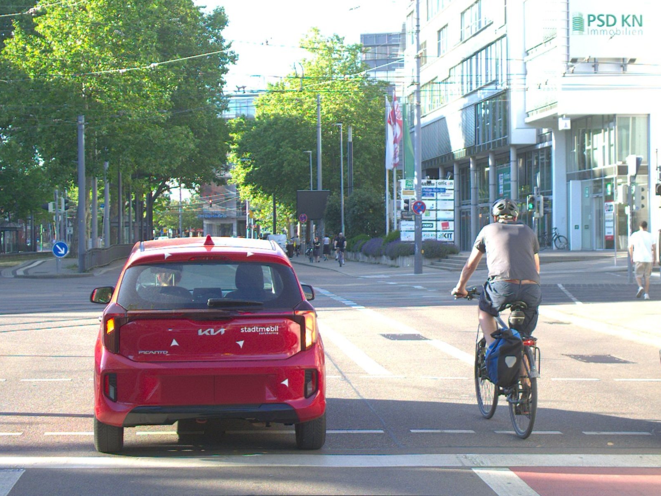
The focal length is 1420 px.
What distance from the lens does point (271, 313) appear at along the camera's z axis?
9.26 metres

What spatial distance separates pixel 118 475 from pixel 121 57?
56.4 metres

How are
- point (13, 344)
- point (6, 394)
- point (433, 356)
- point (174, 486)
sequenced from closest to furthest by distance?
point (174, 486) < point (6, 394) < point (433, 356) < point (13, 344)

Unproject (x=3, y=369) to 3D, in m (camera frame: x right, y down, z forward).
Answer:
(-3.66, 1.35, 15.80)

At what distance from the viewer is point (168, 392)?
30.1 feet

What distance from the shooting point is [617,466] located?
961 centimetres

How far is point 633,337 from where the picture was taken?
21.9m

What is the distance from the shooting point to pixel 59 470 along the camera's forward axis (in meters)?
9.16

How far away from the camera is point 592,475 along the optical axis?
9.15 m

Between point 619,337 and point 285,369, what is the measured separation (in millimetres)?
13573

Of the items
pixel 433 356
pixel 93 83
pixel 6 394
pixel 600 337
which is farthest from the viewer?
pixel 93 83

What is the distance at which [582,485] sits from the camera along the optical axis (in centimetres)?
878

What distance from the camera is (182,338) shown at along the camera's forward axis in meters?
9.19

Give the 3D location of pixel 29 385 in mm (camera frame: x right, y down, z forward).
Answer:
(-3040, 1375, 14270)

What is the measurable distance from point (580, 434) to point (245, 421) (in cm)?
315

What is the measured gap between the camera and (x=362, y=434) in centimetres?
1077

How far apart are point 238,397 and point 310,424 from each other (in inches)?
19.9

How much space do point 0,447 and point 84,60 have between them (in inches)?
2112

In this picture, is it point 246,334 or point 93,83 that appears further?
point 93,83

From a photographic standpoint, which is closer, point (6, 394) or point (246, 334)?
point (246, 334)

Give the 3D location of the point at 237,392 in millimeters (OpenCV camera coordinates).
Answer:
(-608, 938, 9245)

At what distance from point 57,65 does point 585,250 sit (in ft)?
85.3

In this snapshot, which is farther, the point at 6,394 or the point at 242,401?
the point at 6,394
